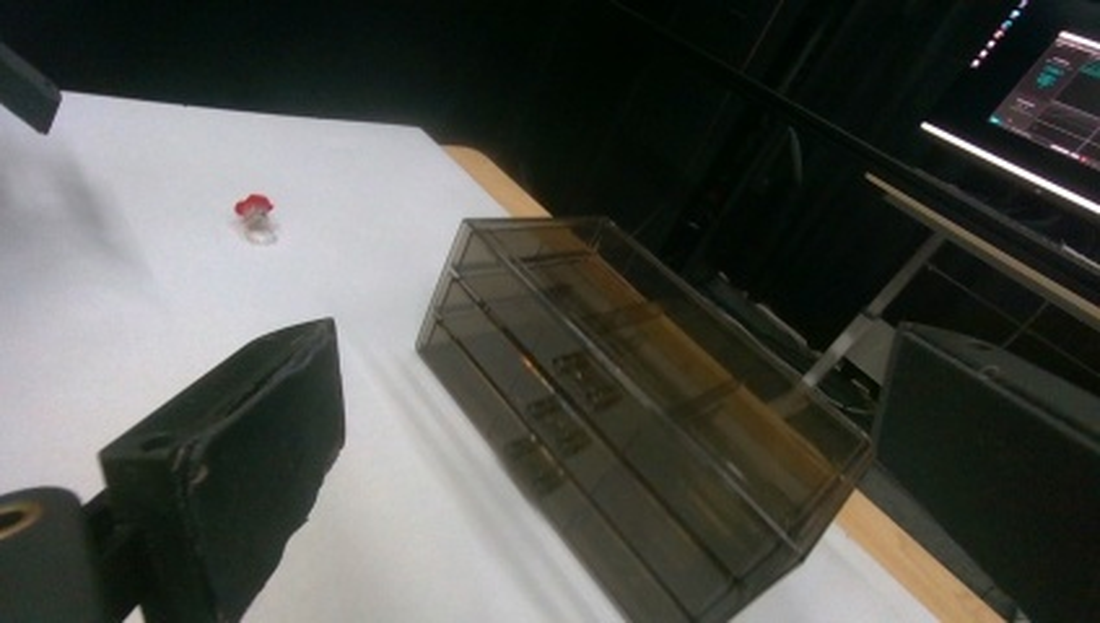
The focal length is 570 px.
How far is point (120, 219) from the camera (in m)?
0.359
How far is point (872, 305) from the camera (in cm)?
157.6
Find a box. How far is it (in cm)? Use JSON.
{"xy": [686, 460], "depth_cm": 24.8}
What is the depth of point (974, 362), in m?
0.074
